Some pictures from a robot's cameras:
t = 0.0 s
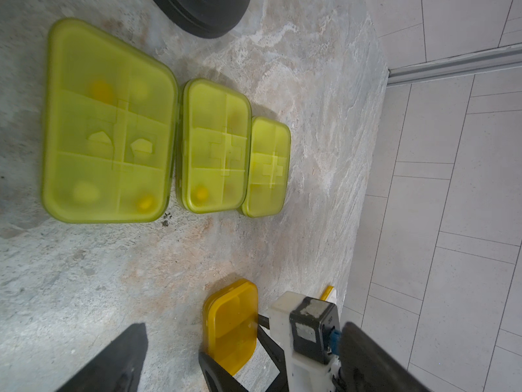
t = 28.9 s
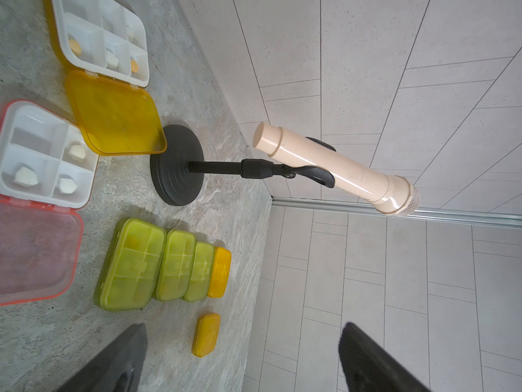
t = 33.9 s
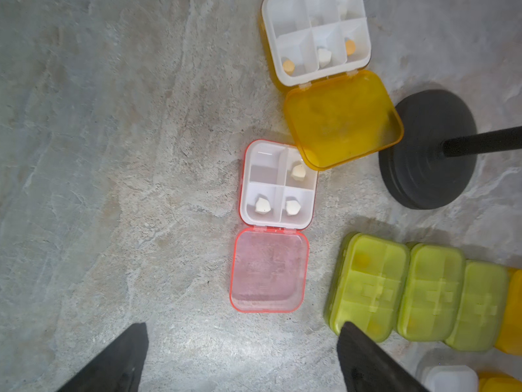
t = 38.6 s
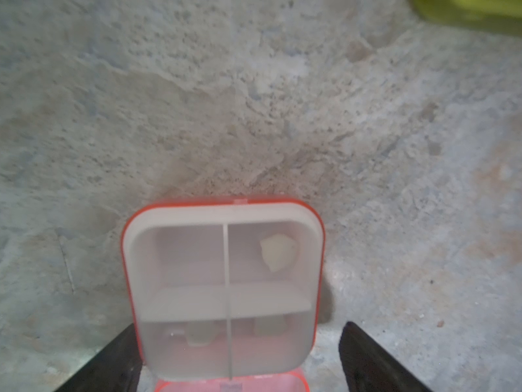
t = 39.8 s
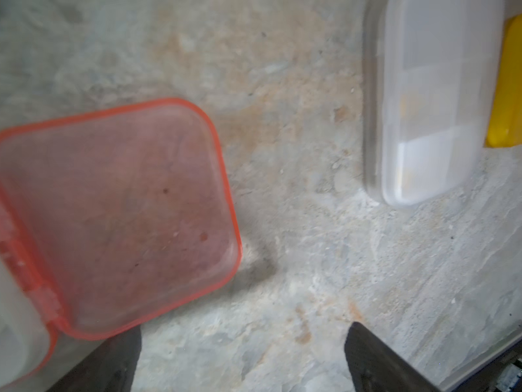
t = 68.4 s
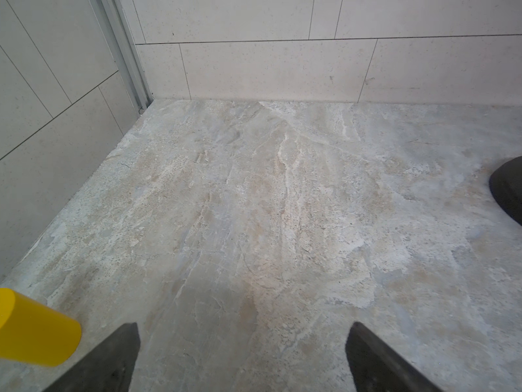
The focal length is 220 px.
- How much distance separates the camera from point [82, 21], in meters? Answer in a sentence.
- In this image, the depth of point [82, 21] is roughly 0.294 m.
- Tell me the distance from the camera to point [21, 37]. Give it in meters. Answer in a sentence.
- Point [21, 37] is at a depth of 0.225 m.
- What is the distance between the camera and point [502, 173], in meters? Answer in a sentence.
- The depth of point [502, 173] is 0.244 m.
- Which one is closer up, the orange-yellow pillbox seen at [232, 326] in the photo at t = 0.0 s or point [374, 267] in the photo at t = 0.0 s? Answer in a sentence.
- Depth-wise, of the orange-yellow pillbox seen at [232, 326] in the photo at t = 0.0 s and point [374, 267] in the photo at t = 0.0 s, the nearer is the orange-yellow pillbox seen at [232, 326] in the photo at t = 0.0 s.
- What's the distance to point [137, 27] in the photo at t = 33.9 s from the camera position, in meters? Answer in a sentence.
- The image puts point [137, 27] in the photo at t = 33.9 s at a depth of 0.163 m.
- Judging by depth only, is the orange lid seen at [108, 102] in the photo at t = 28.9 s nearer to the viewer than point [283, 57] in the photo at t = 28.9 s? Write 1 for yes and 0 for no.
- 1
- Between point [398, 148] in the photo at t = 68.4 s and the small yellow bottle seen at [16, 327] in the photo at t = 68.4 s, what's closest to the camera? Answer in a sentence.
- Checking point [398, 148] in the photo at t = 68.4 s against the small yellow bottle seen at [16, 327] in the photo at t = 68.4 s, the one with less depth is the small yellow bottle seen at [16, 327] in the photo at t = 68.4 s.
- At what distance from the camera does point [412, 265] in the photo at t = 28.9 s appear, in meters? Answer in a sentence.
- The camera sees point [412, 265] in the photo at t = 28.9 s at a depth of 0.769 m.
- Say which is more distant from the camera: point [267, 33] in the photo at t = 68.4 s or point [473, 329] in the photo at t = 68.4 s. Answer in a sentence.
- Between point [267, 33] in the photo at t = 68.4 s and point [473, 329] in the photo at t = 68.4 s, the more distant from the lens is point [267, 33] in the photo at t = 68.4 s.
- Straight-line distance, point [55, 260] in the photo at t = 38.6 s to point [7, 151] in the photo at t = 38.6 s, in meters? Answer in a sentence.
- distance from point [55, 260] in the photo at t = 38.6 s to point [7, 151] in the photo at t = 38.6 s is roughly 0.038 m
